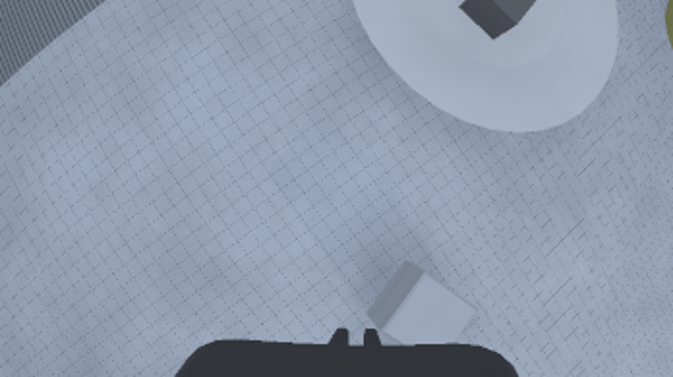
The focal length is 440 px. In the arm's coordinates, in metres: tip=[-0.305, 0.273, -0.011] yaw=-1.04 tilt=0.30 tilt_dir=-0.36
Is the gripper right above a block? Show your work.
Block: at (420, 308)
Spot straight below the gripper: (333, 297)
Error right in the picture ~ 0.039 m
Error up in the picture ~ 0.001 m
Picture right, in the arm's axes = (cos(yaw), sin(yaw)) = (cos(-1.04), sin(-1.04)) = (0.506, -0.862)
Picture up, in the arm's axes = (-sin(yaw), cos(yaw)) = (0.862, 0.506)
Move = error right * picture right + error up * picture up = 0.039 * (0.506, -0.862) + 0.001 * (0.862, 0.506) = (0.021, -0.033) m
New position = tip + move = (-0.305, 0.273) + (0.021, -0.033) = (-0.284, 0.240) m
Length of the move = sqrt(0.021**2 + (-0.033)**2) = 0.039 m
Lined up (within 0.02 m)? 0.039 >= 0.02, so no
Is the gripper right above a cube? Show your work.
Cube: at (499, 0)
Spot straight below the gripper: (333, 297)
Error right in the picture ~ 0.093 m
Error up in the picture ~ 0.174 m
Picture right, in the arm's axes = (cos(yaw), sin(yaw)) = (cos(-1.04), sin(-1.04)) = (0.506, -0.862)
Picture up, in the arm's axes = (-sin(yaw), cos(yaw)) = (0.862, 0.506)
Move = error right * picture right + error up * picture up = 0.093 * (0.506, -0.862) + 0.174 * (0.862, 0.506) = (0.197, 0.008) m
New position = tip + move = (-0.305, 0.273) + (0.197, 0.008) = (-0.108, 0.281) m
Length of the move = sqrt(0.197**2 + 0.008**2) = 0.197 m
Lined up (within 0.02 m)? 0.197 >= 0.02, so no
